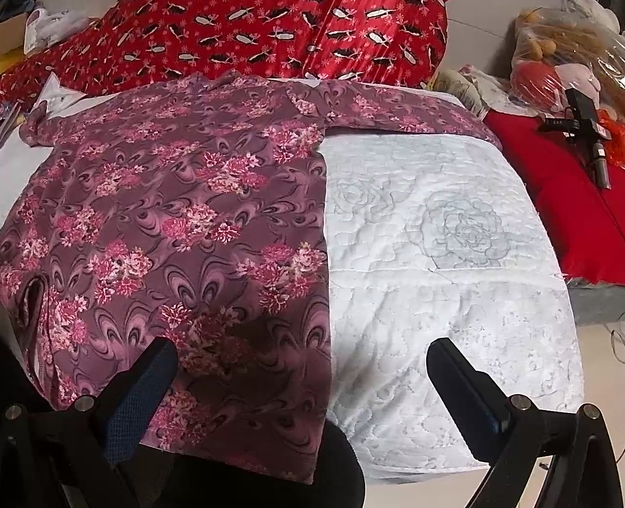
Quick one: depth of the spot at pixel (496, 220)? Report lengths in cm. 27.2
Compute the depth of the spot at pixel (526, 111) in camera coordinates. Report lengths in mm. 530
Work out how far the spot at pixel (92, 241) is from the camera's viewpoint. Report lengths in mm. 234
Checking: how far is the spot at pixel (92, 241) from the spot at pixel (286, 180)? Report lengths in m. 0.204
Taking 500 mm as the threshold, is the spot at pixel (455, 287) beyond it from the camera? no
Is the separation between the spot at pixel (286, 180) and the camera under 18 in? yes
